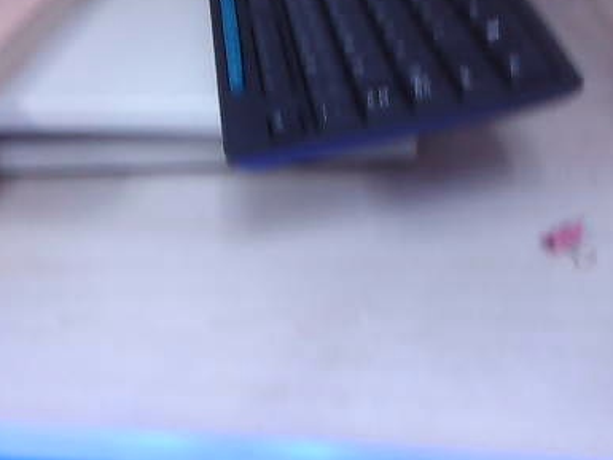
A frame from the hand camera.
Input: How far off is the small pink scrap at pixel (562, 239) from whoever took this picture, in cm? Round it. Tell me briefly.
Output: The small pink scrap at pixel (562, 239) sits about 32 cm away.
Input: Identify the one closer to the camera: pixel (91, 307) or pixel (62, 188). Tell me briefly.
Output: Pixel (91, 307), it seems.
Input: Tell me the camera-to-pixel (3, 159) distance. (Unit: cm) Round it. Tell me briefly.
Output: I'd say 42 cm.
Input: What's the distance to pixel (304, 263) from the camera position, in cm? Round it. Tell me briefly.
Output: Around 34 cm.
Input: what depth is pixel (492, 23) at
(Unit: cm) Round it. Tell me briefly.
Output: Pixel (492, 23) sits about 32 cm away.
